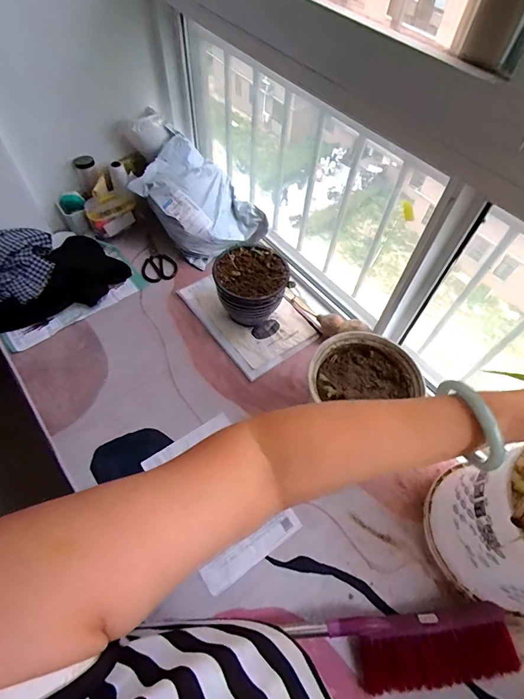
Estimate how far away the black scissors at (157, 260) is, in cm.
110.5
